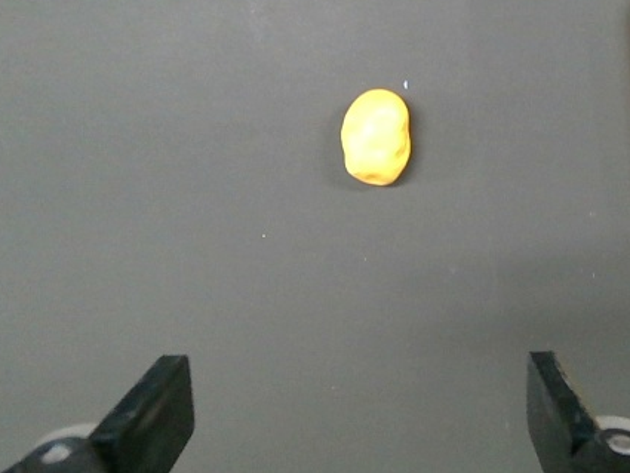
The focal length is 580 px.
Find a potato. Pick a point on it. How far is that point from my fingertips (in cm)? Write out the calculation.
Where the fingertips would meet: at (361, 391), depth: about 16.4 cm
Potato: at (377, 137), depth: about 54.3 cm
Forward = object depth - fingertip depth = 54.3 - 16.4 = 37.9 cm
Right of the fingertips: about -0.9 cm
Down from the fingertips: about -9.7 cm
Distance = sqrt(forward^2 + right^2 + down^2) = sqrt(37.9^2 + (-0.9)^2 + (-9.7)^2) = 39.1 cm
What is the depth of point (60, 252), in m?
0.619
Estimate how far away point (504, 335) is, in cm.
61.2
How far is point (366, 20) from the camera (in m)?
0.581
